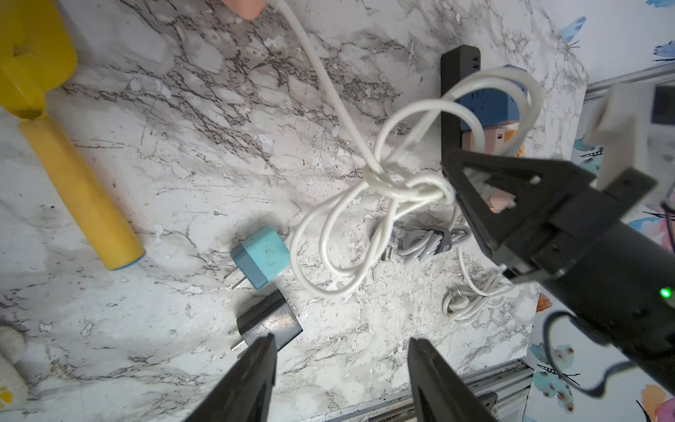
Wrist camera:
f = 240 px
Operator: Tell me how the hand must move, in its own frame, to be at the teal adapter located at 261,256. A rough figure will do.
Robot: left: 3 in / down: 2 in / forward: 5 in
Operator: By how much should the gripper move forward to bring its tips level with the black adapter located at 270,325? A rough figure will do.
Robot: 4 in
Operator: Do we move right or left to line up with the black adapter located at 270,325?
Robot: left
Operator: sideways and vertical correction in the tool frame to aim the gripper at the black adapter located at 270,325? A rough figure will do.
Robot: left: 3 in / down: 4 in
